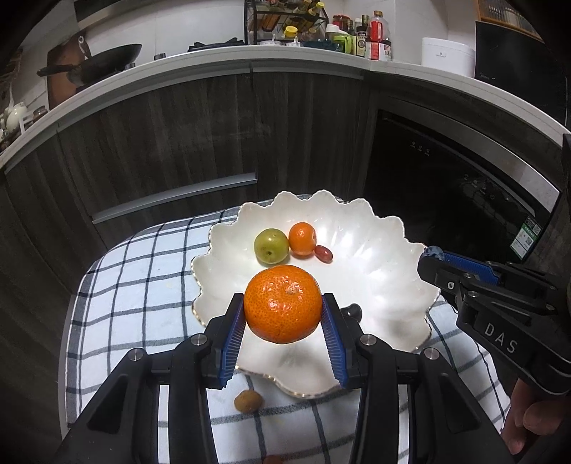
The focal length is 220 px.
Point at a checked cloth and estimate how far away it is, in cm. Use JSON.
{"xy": [135, 295], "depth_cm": 26.4}
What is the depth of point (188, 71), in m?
0.379
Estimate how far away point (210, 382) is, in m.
0.061
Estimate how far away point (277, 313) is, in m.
0.099
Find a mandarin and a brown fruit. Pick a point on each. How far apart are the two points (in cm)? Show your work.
Mandarin: pixel (282, 297), depth: about 10.3 cm
Brown fruit: pixel (248, 402), depth: about 16.3 cm
Offset in the image plane: about 12.5 cm
Depth offset = 16.3 - 10.3 = 6.0 cm
Straight-line distance = sqrt(offset in the image plane^2 + depth offset^2) = sqrt(12.5^2 + 6.0^2) = 13.9 cm
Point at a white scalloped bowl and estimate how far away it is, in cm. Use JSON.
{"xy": [371, 271], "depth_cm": 29.1}
